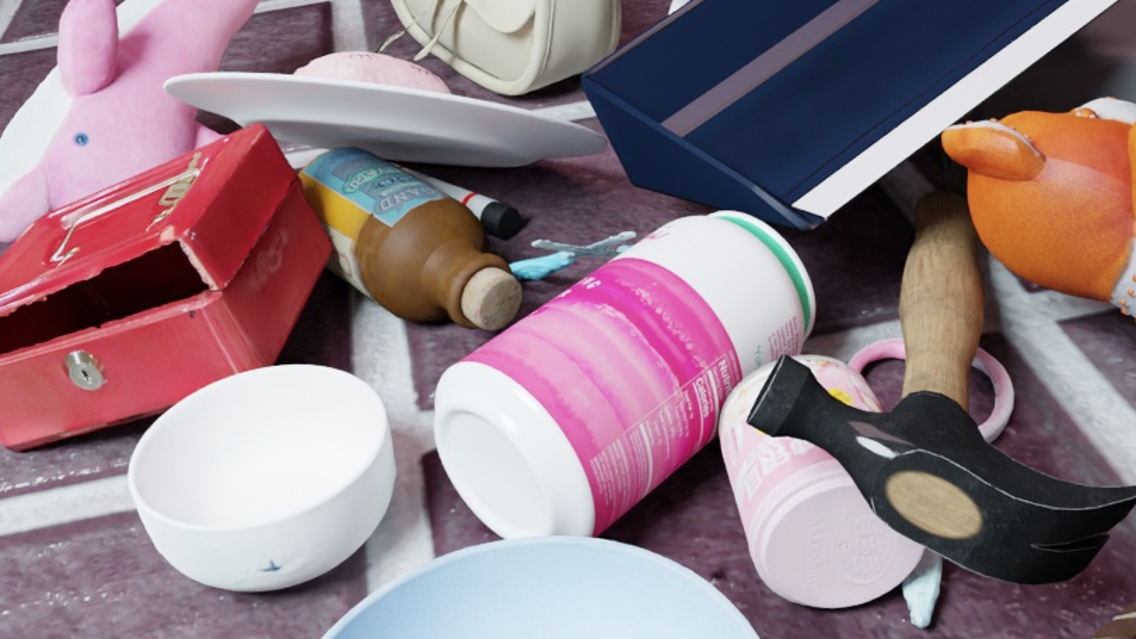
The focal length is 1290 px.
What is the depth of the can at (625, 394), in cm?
54.7
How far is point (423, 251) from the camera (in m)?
0.64
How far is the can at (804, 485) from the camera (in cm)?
49.5
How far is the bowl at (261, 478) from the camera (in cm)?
53.4
